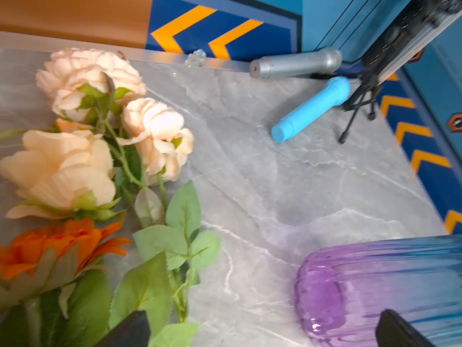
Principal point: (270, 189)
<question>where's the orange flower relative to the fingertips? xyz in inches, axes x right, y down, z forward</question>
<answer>(-4.9, -0.6, 0.7)</answer>
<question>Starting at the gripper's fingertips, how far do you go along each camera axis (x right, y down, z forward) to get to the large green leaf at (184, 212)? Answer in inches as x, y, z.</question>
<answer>(-2.9, -1.2, 4.8)</answer>
